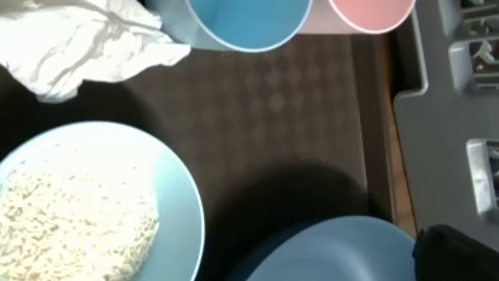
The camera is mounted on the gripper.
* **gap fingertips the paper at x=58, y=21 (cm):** 17
